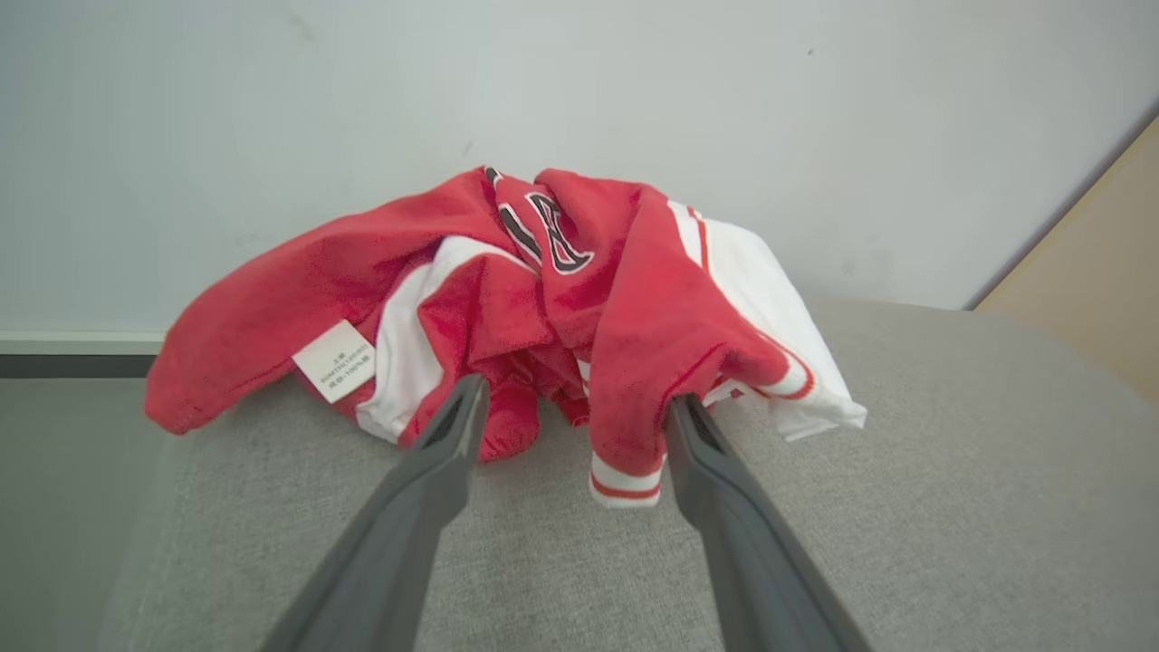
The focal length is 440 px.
To grasp the white tag at (x=335, y=360), the gripper must open about 2.6 cm.
Ranking the seat at (x=905, y=507) and the clothing at (x=562, y=299) by depth, the farther comes out as the seat.
The white tag at (x=335, y=360) lies at roughly 17.4 cm from the camera.
